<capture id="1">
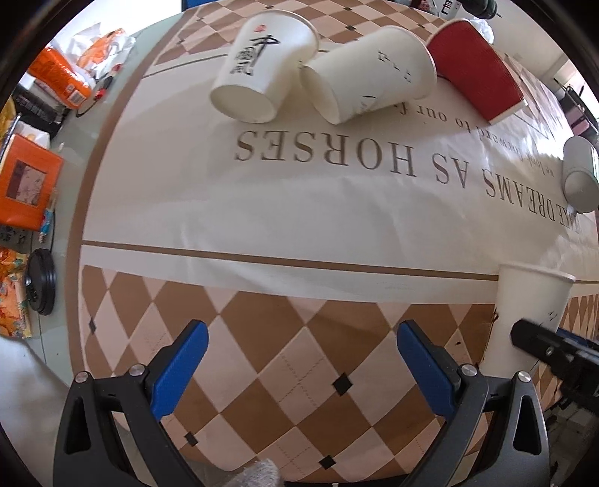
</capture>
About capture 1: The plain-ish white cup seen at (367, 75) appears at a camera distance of 4.6 inches.
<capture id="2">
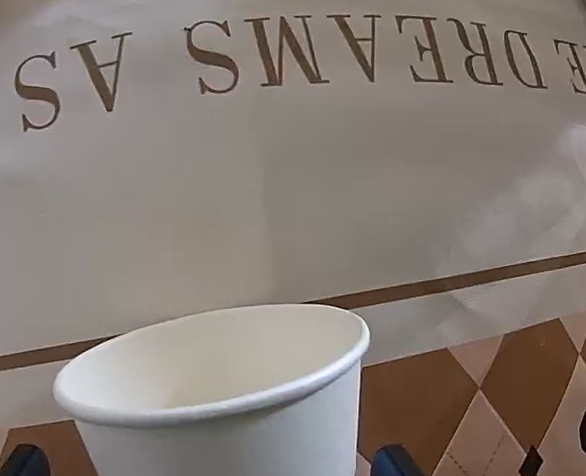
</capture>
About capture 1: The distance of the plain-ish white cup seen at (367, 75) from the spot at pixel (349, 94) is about 0.8 inches.
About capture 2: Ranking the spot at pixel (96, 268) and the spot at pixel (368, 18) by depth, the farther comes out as the spot at pixel (368, 18).
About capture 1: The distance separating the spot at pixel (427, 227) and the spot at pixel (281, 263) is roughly 4.5 inches.
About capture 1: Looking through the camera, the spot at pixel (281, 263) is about 6.2 inches away.
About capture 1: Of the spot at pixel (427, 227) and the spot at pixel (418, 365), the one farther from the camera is the spot at pixel (427, 227).
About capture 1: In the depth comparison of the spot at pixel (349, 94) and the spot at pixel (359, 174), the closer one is the spot at pixel (349, 94).
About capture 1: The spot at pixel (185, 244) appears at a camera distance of 6.4 inches.
